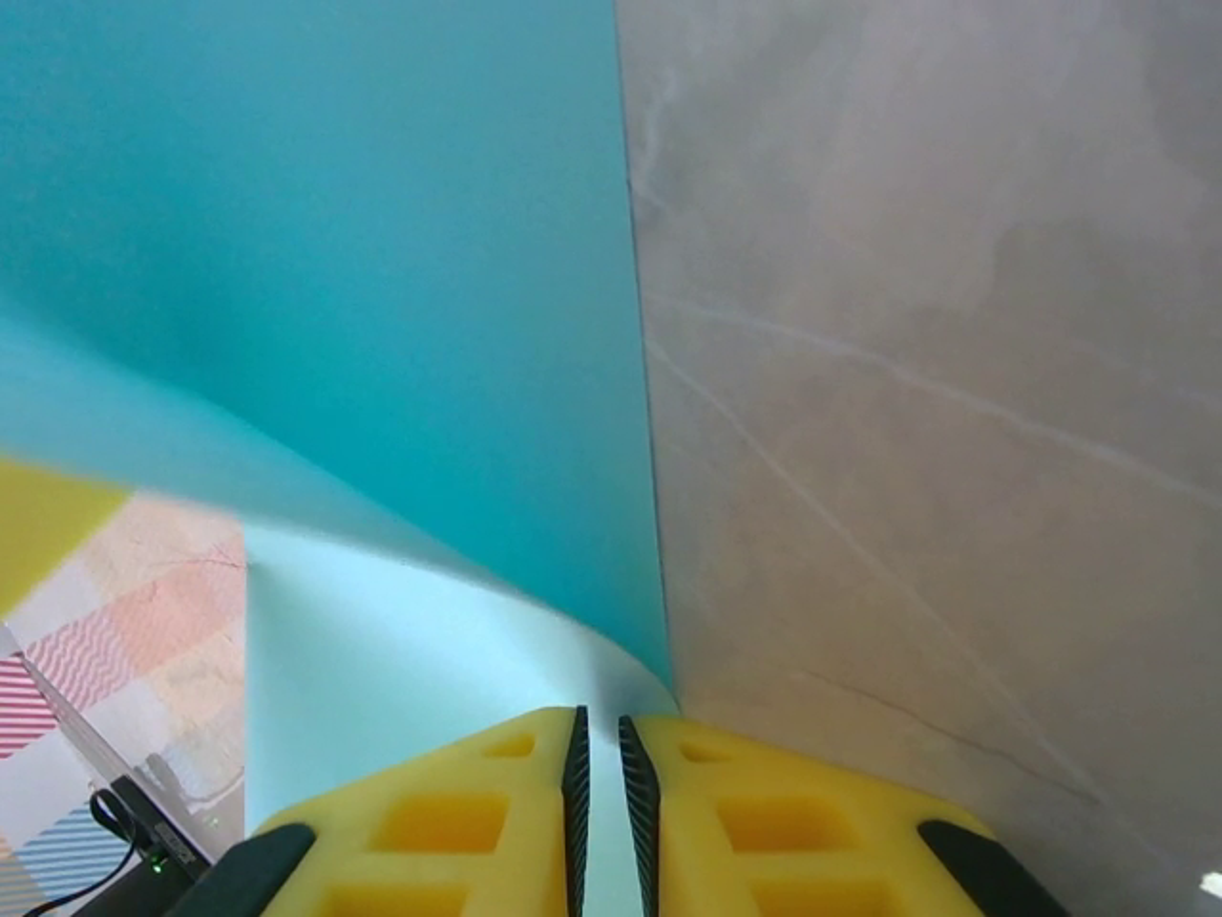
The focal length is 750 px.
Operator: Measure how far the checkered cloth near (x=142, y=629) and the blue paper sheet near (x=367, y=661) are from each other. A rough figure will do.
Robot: 17 cm
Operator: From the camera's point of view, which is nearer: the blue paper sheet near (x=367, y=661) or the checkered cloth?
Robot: The blue paper sheet
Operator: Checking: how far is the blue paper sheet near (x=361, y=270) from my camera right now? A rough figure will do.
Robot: 8 cm
